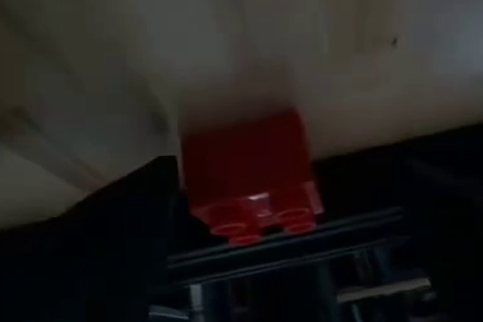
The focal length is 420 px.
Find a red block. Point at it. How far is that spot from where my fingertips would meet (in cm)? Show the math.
Where the fingertips would meet: pixel (293, 173), depth ~ 10.9 cm
Red block: pixel (247, 162), depth ~ 10.3 cm
Forward = object depth - fingertip depth = 10.3 - 10.9 = -0.6 cm
Right of the fingertips ~ -1.2 cm
Down from the fingertips ~ -0.4 cm
Straight-line distance = sqrt(forward**2 + right**2 + down**2) = sqrt((-0.6)**2 + (-1.2)**2 + (-0.4)**2) = 1.4 cm
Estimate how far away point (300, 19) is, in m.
0.074
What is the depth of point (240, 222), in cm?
10.8
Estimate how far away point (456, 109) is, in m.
0.117
